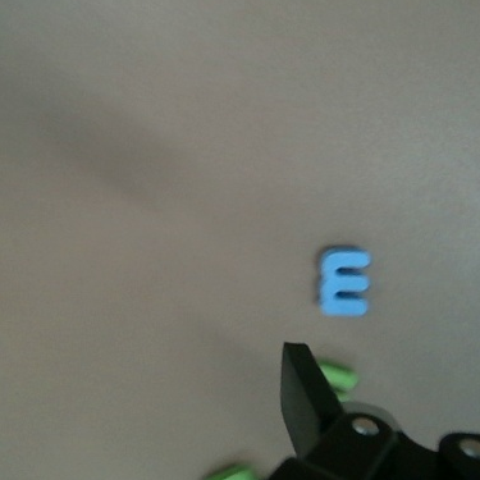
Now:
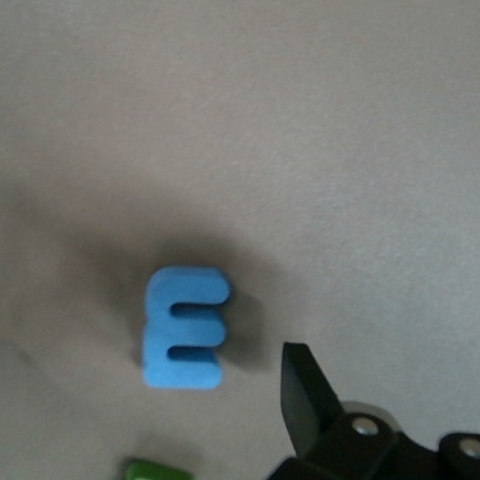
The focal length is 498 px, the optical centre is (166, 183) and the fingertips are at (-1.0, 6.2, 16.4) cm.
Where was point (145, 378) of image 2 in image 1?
[322, 310]
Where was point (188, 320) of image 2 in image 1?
[346, 277]
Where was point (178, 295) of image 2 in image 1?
[340, 263]
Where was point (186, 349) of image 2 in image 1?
[345, 293]
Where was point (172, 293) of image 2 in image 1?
[336, 262]
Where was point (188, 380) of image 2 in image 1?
[348, 311]
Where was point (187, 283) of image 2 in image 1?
[344, 256]
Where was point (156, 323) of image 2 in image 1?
[328, 279]
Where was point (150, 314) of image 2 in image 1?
[324, 274]
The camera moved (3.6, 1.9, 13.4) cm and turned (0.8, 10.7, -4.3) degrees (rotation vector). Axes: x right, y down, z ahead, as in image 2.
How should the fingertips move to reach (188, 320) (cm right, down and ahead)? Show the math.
Match in image 1: (346, 277)
Lens distortion: small
Without the rotation = (346, 277) rotated by (-0.8, -10.7, 4.3) degrees = (240, 289)
Shift in x = 240 - 188 = 52 px
Pixels from centre = 240 - 166 = 74 px
Depth = (focal length × move right - pixels from centre × move ahead) / shift = (498 × 3.6 - 74 × 13.4) / 52 = (1792.8 - 991.6) / 52 = 801.2 / 52 = 15.4 cm
Right of the camera = (x - centre x) × depth / focal length = (188 - 166) × 15.4 / 498 = 0.7 cm
Down from the camera = (y - centre y) × depth / focal length = (320 - 183) × 15.4 / 498 = 4.2 cm
From the fingertips = (right, down, depth) - fingertips = (0.7, 4.2, 15.4) - (-1.0, 6.2, 16.4) = (1.7, -2.0, -1.0) cm
Between the fingers? no
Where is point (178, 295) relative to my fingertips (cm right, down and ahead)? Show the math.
Match in image 1: (340, 263)
Lens distortion: small
Without the rotation = (340, 263) rotated by (-0.8, -10.7, 4.3) degrees = (235, 275)
Shift in x = 235 - 178 = 57 px
Pixels from centre = 235 - 166 = 69 px
Depth = (focal length × move right - pixels from centre × move ahead) / shift = (498 × 3.6 - 69 × 13.4) / 57 = (1792.8 - 924.6) / 57 = 868.2 / 57 = 15.2 cm
Right of the camera = (x - centre x) × depth / focal length = (178 - 166) × 15.2 / 498 = 0.4 cm
Down from the camera = (y - centre y) × depth / focal length = (295 - 183) × 15.2 / 498 = 3.4 cm
From the fingertips = (right, down, depth) - fingertips = (0.4, 3.4, 15.2) - (-1.0, 6.2, 16.4) = (1.4, -2.8, -1.2) cm
Between the fingers? no
